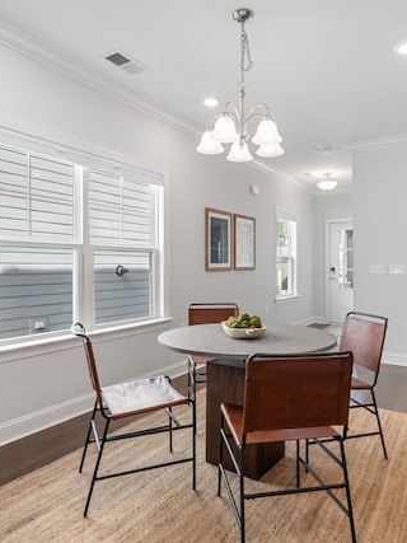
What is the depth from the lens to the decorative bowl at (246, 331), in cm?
214.3
